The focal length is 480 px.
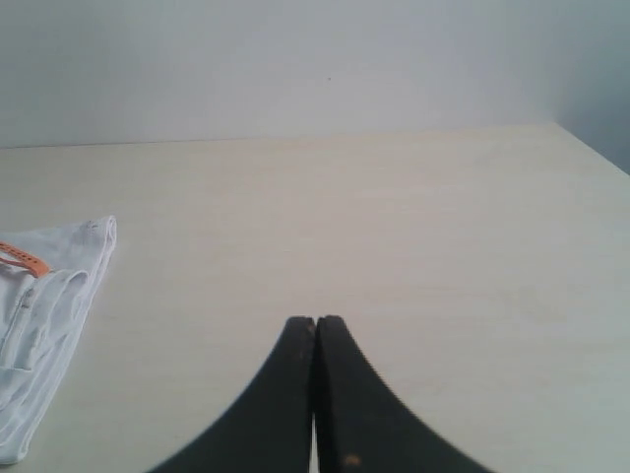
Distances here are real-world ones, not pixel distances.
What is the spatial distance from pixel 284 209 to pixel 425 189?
165 millimetres

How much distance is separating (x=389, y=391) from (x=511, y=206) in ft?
1.59

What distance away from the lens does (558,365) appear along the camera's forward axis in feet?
1.13

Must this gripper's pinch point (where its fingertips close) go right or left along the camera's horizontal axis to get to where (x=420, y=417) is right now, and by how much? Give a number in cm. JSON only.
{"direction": "right", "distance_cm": 6.9}

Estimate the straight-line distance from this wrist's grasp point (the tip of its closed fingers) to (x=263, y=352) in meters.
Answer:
0.24

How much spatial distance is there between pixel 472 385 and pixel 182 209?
0.33 m

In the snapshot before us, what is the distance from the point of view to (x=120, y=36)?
0.58 metres

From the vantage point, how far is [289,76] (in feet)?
2.06

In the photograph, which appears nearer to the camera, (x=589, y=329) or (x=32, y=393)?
(x=32, y=393)

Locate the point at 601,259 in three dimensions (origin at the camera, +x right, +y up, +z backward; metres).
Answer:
(0.263, -0.038, -0.446)

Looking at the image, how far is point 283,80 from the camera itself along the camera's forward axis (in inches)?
24.78

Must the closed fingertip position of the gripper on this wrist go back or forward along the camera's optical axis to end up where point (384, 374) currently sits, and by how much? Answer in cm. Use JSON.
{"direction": "forward", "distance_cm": 21.6}

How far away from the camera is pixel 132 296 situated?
15.84 inches

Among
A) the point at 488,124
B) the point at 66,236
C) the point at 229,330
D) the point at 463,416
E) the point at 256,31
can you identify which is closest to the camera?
the point at 463,416

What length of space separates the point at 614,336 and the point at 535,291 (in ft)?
0.21

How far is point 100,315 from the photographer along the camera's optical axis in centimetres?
38.4

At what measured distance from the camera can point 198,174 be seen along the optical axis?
585mm

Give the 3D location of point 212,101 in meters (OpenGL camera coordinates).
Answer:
(-0.133, 0.152, -0.639)

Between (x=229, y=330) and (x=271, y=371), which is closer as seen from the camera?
(x=271, y=371)

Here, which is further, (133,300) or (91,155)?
(91,155)

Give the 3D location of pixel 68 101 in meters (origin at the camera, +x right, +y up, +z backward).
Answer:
(-0.311, 0.149, -0.623)

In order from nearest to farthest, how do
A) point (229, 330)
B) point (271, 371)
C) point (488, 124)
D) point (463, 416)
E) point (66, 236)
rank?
point (271, 371) < point (463, 416) < point (229, 330) < point (66, 236) < point (488, 124)

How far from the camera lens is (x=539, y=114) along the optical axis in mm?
696

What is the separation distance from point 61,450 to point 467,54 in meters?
0.60

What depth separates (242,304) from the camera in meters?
0.39

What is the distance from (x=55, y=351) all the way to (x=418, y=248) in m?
0.31

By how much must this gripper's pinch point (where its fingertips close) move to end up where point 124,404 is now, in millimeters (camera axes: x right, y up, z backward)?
(-121, -88, -196)
